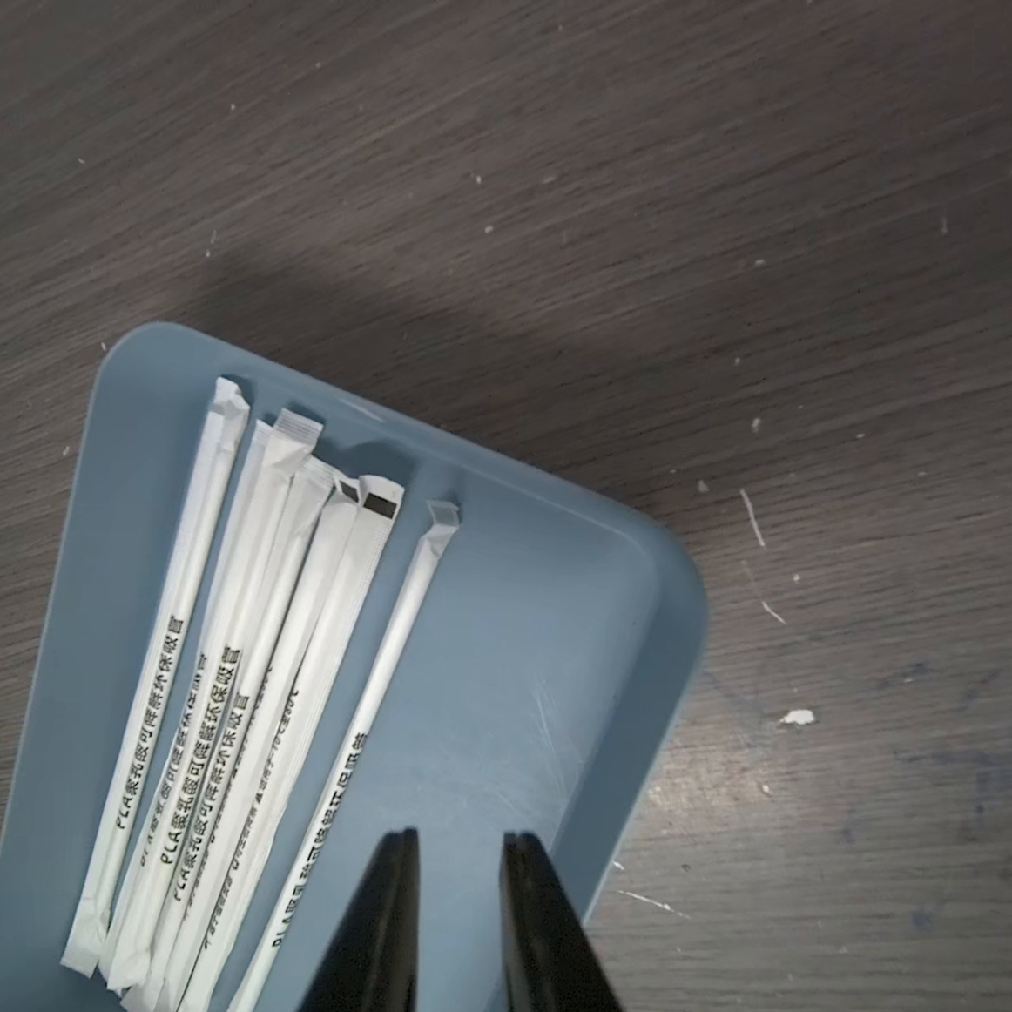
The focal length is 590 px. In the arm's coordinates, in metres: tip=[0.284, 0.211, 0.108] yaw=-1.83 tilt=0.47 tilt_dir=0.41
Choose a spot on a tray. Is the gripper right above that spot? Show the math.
Tray: at (556, 647)
Where the gripper would land: (571, 669)
Offset right in the image ≈ -0.005 m
Offset up in the image ≈ 0.006 m
Image right, in the arm's axes = (cos(yaw), sin(yaw)) = (cos(-1.83), sin(-1.83)) = (-0.256, -0.967)
Image up, in the arm's axes = (-sin(yaw), cos(yaw)) = (0.967, -0.256)
Move = offset right * image right + offset up * image up = -0.005 * (-0.256, -0.967) + 0.006 * (0.967, -0.256) = (0.007, 0.003) m
Target = tip + move = (0.284, 0.211) + (0.007, 0.003) = (0.291, 0.214) m
Length of the move = sqrt(0.007^2 + 0.003^2) = 0.008 m
Lined up (within 0.02 m)? 0.008 < 0.02, so yes
